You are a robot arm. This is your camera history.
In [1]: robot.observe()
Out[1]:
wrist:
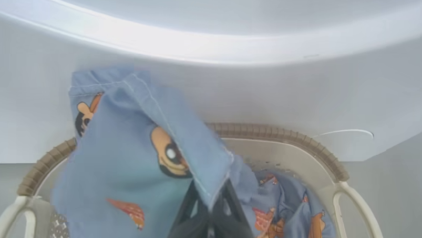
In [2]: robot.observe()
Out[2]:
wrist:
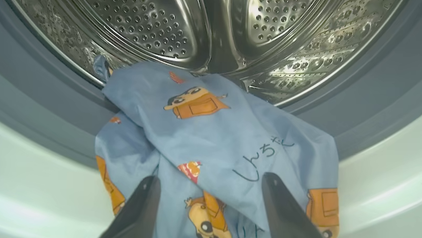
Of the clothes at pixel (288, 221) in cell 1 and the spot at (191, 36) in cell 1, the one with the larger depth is the clothes at pixel (288, 221) in cell 1.
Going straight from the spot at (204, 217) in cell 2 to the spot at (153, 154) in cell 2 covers 2 inches.
